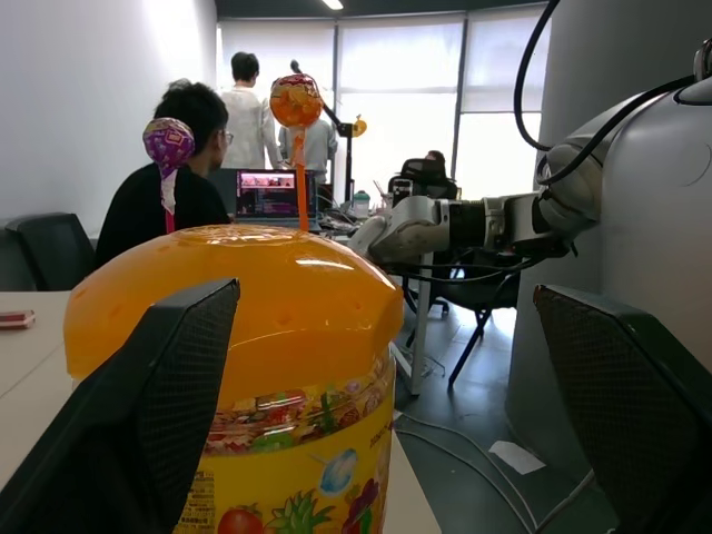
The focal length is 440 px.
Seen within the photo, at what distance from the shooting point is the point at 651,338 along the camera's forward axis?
2.69 inches

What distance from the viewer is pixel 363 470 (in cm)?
16.5

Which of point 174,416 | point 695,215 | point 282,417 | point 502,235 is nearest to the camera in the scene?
point 174,416

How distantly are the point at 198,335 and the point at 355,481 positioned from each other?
4.34 inches

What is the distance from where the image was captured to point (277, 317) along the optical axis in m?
0.14

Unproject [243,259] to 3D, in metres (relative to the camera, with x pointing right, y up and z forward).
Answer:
(-0.041, 0.003, 0.160)

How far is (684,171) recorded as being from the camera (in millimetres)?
234

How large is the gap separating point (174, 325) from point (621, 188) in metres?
0.30

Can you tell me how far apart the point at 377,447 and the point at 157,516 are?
0.398 ft

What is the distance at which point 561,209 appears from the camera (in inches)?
14.04

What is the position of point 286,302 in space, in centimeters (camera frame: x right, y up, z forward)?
(-2.3, -1.1, 14.9)

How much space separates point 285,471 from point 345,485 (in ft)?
0.09

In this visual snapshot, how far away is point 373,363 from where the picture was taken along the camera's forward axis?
0.16 meters

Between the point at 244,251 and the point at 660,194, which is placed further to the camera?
the point at 660,194

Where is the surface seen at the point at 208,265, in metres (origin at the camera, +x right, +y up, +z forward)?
(-0.052, 0.001, 0.156)

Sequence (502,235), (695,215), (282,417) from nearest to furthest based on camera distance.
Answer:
(282,417), (695,215), (502,235)

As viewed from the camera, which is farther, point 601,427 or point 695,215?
point 695,215

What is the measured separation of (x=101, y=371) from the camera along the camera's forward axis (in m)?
0.06

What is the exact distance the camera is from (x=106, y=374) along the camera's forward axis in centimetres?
6.1

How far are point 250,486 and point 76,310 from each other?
0.09 metres

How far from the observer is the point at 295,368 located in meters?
0.14
